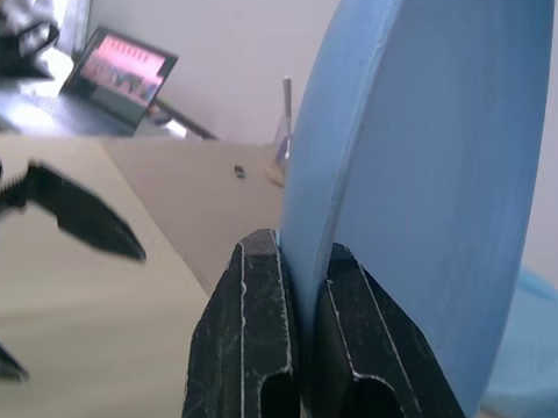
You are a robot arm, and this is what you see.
Please report the distance between the lens and the point at (x=348, y=112). Tell me briefly. About 6.8 centimetres.
Depth of the point at (x=521, y=218) from the viewer? Tell me briefly. 21.0 centimetres from the camera.
How far from the camera would you say the point at (x=485, y=60) is? Tell me briefly. About 17.4 centimetres from the camera.
